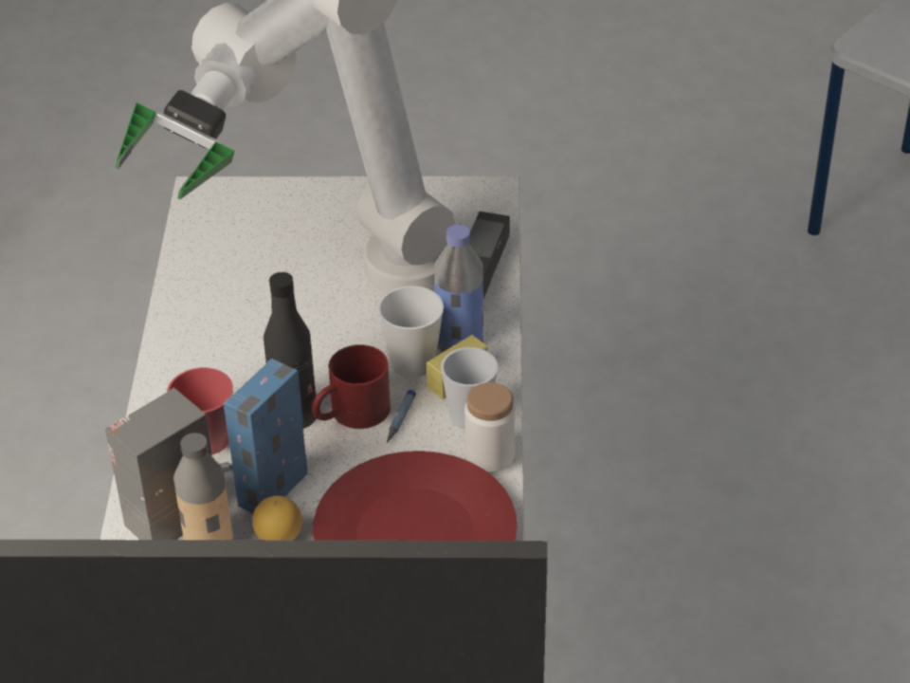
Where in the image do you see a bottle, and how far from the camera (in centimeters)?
(459, 289), 241.4 centimeters

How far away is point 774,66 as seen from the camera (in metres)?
4.425

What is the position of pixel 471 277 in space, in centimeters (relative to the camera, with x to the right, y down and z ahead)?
(2.2, -8.3, 240.9)

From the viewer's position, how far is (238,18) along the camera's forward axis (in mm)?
2376

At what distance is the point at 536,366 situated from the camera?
366.5 centimetres

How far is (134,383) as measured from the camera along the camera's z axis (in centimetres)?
246.7

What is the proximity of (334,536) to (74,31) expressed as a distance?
8.729 feet

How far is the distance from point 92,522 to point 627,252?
1269mm

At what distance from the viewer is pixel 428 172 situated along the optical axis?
4.138 m

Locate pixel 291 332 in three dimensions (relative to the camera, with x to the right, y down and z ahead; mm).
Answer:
(-202, -11, 2296)

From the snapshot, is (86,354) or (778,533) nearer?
(778,533)

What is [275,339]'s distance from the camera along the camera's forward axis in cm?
230.1

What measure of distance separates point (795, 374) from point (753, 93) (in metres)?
0.957

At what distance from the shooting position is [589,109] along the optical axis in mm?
4307

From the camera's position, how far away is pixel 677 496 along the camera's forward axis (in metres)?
3.403

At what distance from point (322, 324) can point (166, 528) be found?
17.02 inches

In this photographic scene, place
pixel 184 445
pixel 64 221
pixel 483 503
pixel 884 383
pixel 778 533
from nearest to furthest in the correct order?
pixel 184 445 < pixel 483 503 < pixel 778 533 < pixel 884 383 < pixel 64 221

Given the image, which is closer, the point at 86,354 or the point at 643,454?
the point at 643,454
